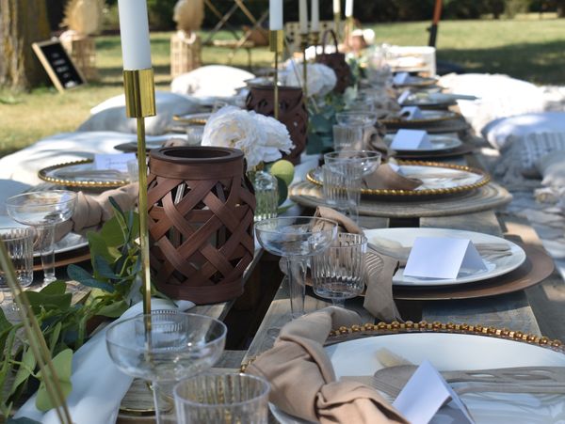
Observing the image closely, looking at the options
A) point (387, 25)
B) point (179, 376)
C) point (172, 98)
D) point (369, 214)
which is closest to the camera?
point (179, 376)

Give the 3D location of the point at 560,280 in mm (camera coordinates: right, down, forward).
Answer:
(1060, 262, 3375)

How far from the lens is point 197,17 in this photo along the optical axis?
36.2ft

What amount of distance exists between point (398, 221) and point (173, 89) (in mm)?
4315

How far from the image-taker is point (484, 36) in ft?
63.6

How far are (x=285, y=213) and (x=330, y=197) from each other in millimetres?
177

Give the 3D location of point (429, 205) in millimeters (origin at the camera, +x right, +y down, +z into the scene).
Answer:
(365, -16, 2195)

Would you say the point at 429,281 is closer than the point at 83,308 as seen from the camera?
No

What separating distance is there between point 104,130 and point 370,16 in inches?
722

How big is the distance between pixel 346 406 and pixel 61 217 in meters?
0.78

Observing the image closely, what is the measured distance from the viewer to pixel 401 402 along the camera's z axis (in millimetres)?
996

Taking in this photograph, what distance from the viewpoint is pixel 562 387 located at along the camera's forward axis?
1038 mm

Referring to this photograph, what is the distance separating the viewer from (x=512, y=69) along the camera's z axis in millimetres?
13969

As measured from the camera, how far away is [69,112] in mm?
8641

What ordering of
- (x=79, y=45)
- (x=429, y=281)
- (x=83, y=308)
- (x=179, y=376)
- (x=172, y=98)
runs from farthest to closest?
(x=79, y=45)
(x=172, y=98)
(x=429, y=281)
(x=83, y=308)
(x=179, y=376)

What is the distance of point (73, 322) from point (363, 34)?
21.9 feet

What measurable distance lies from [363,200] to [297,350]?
123 cm

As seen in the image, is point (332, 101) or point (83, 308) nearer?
point (83, 308)

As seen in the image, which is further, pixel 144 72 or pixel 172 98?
pixel 172 98

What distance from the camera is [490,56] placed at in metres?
15.8

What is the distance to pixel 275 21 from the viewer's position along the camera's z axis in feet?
7.64

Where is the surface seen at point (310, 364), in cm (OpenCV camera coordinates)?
(3, 18, 102)

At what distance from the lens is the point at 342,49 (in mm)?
6855
